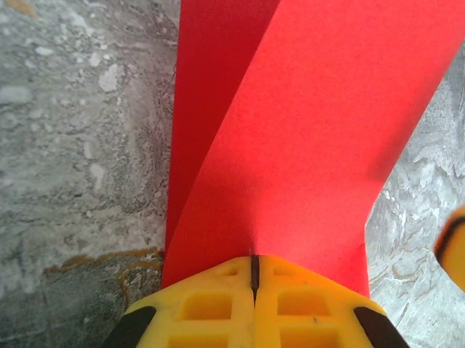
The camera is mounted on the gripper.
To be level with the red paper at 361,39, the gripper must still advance 4.9 cm.
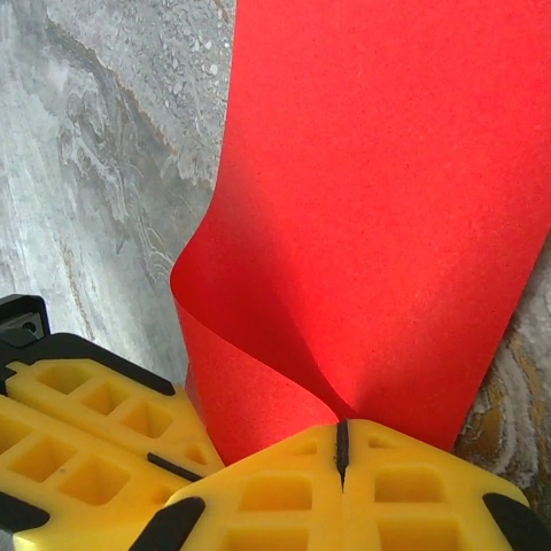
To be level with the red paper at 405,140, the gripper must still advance 1.5 cm.
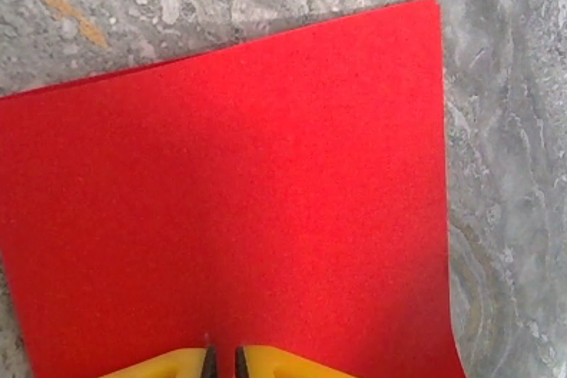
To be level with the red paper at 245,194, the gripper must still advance 1.2 cm.
